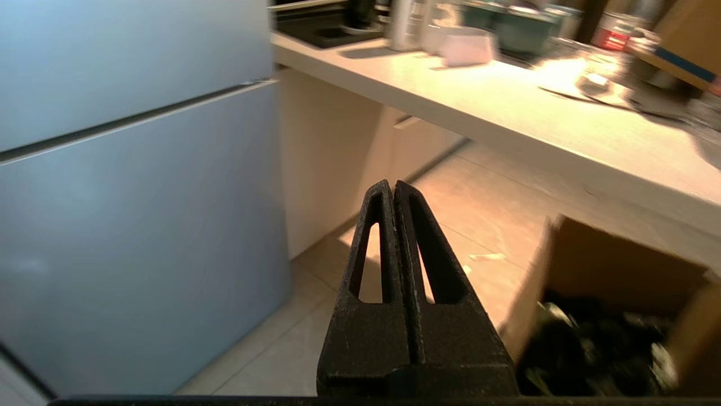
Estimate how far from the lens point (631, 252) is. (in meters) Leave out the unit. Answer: 1.020
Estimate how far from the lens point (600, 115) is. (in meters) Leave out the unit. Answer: 0.601
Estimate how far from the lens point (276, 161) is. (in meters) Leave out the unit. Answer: 0.884
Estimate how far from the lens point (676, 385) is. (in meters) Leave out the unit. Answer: 1.010
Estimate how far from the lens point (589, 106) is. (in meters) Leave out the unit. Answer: 0.627
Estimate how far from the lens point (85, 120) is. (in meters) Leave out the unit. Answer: 0.549
